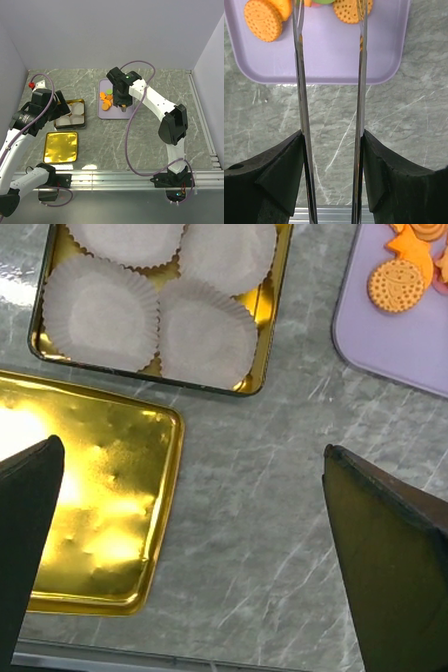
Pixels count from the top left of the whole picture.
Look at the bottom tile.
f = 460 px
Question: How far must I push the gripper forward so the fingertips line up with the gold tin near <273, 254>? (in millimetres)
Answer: 244 millimetres

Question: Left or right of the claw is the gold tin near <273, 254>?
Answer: right

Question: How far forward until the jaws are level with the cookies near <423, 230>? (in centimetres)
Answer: 31.3 centimetres

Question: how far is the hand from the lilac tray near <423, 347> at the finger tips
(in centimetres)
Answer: 37.0 centimetres

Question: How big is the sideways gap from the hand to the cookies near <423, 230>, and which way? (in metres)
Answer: 0.201 metres to the right

